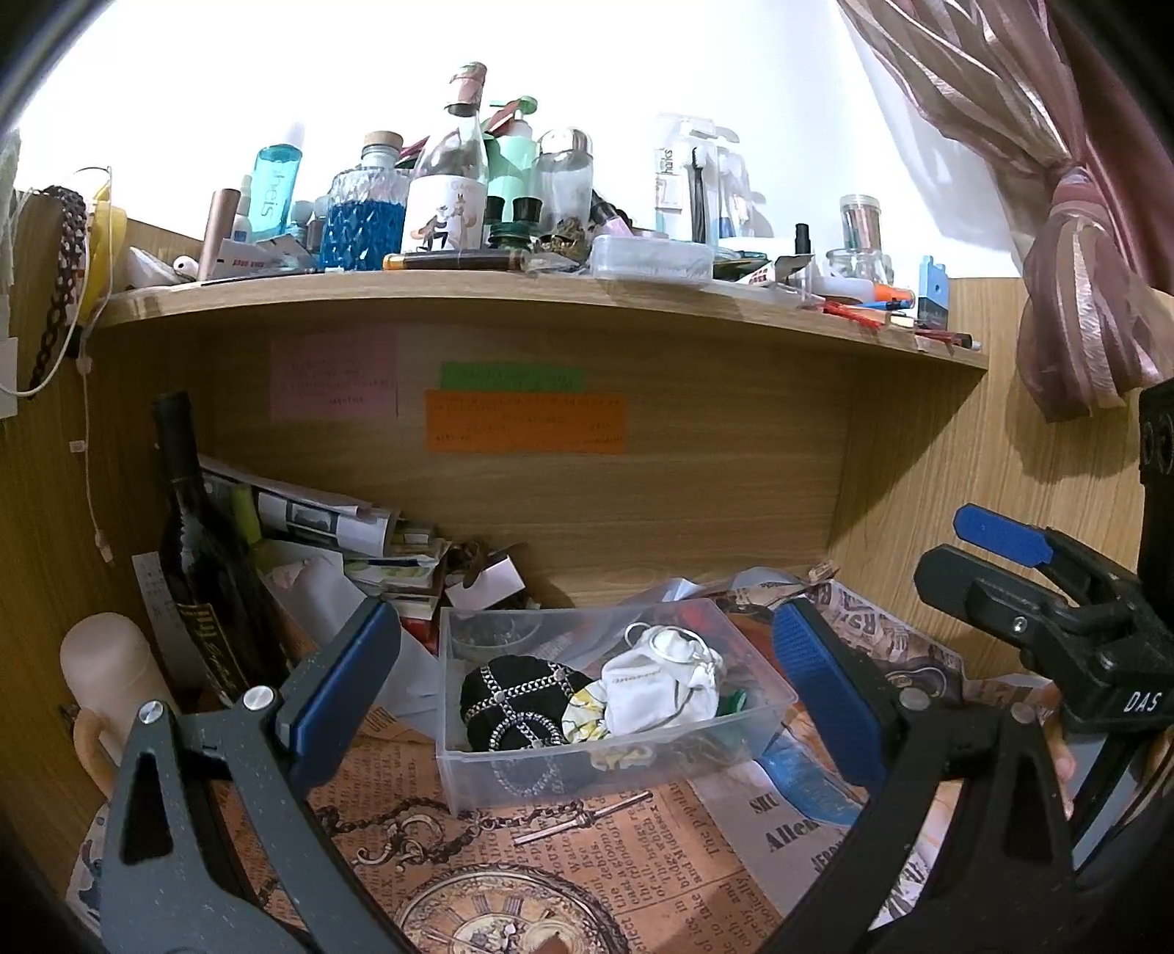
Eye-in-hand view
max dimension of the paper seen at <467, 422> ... 201 mm.
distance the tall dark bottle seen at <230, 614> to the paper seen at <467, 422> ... 285 mm.
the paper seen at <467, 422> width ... 59 mm.
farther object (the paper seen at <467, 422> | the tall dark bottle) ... The paper.
